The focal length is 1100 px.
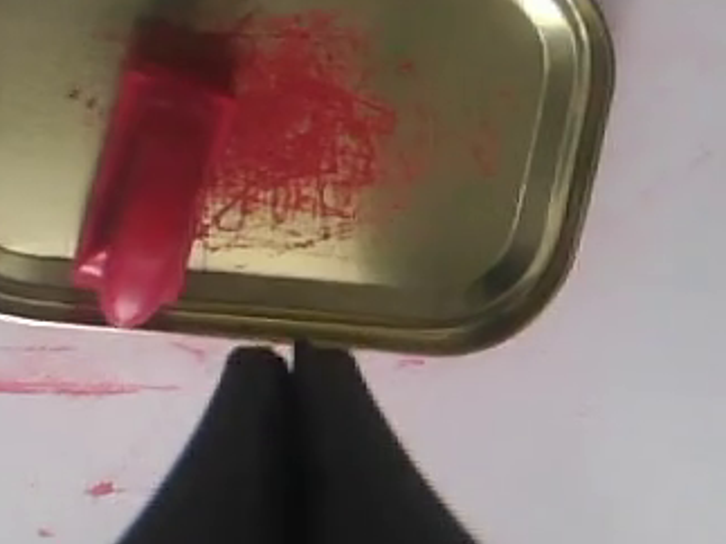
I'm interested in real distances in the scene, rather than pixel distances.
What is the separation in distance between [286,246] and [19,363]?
6.0 cm

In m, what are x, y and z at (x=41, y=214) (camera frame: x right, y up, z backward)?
(-0.064, 0.011, -0.218)

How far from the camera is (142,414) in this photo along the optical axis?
23.7cm

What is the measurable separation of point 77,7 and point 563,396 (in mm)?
134

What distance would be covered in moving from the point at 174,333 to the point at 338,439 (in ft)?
0.46

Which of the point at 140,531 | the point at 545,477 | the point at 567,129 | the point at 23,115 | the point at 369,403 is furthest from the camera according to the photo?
the point at 545,477

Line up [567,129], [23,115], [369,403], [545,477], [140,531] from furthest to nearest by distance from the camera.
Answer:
[545,477], [567,129], [23,115], [369,403], [140,531]

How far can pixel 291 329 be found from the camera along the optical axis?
0.23m

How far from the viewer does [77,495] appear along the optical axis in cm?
24.0

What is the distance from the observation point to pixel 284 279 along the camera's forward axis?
233mm

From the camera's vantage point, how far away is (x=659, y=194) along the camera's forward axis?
242 millimetres

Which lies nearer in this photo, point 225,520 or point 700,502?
point 225,520

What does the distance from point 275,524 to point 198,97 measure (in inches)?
4.99

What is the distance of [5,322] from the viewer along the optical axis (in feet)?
0.74

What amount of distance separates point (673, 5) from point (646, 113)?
2.3 centimetres

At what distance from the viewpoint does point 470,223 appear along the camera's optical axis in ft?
0.78

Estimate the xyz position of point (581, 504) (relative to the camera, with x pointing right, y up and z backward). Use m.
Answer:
(0.048, -0.051, -0.263)

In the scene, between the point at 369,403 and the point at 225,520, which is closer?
the point at 225,520

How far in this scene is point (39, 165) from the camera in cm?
21.5

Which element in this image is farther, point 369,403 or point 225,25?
point 225,25

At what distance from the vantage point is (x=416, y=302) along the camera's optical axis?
24.0 centimetres

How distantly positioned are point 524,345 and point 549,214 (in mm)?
30

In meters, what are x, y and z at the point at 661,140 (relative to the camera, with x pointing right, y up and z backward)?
(0.063, 0.028, -0.238)
